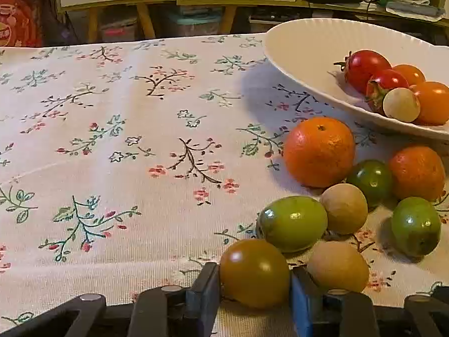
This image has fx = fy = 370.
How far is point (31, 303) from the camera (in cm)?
14.7
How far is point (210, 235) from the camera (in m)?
0.189
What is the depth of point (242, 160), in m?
0.234
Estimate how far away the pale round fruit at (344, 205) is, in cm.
19.2
